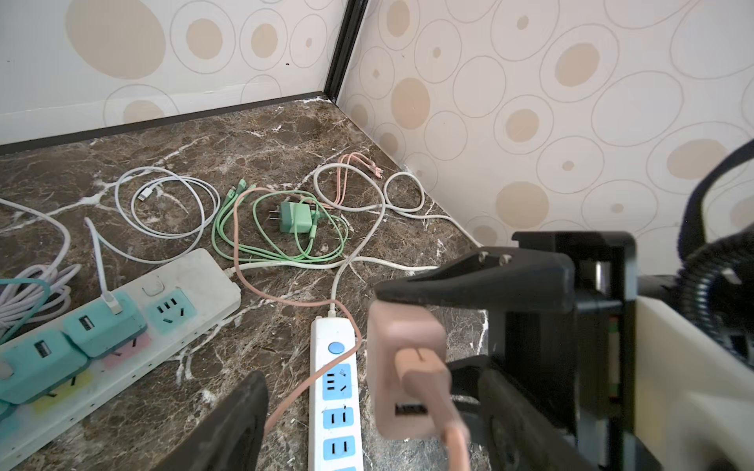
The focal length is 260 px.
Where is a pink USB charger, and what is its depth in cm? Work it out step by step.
Location: (392, 338)
Edge pixels: (370, 397), (451, 378)
Span in the image = √((451 − 370)² + (397 − 378)²) = 83 px
Real span ≈ 3.1 cm
Depth = focal length × real span / span in the image = 260 × 3.1 / 83 = 9.7 cm
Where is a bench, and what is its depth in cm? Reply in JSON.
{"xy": [265, 134], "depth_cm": 50.6}
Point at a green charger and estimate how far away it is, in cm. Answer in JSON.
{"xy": [295, 218], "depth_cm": 39.7}
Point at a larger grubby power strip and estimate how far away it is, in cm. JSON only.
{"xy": [195, 285], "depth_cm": 29.1}
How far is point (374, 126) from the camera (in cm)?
71.1
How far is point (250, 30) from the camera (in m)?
0.473
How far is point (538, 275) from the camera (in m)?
0.103
